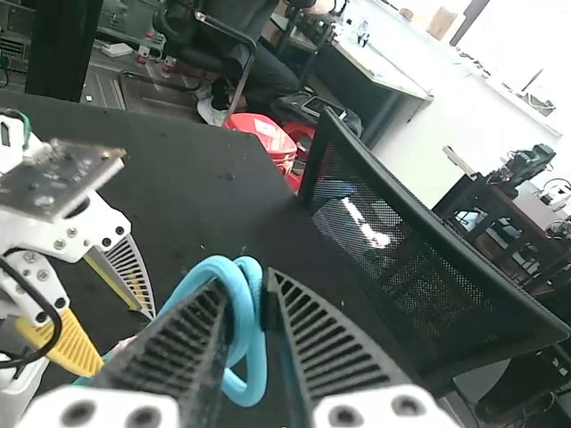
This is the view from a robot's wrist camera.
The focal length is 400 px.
Pixel (530, 254) appears at a camera distance of 1.24 metres.
A straight line from pixel (162, 155) to pixel (109, 66) would be 1.85 metres long.
Judging by eye, pixel (323, 136) is 0.74 metres from the camera.
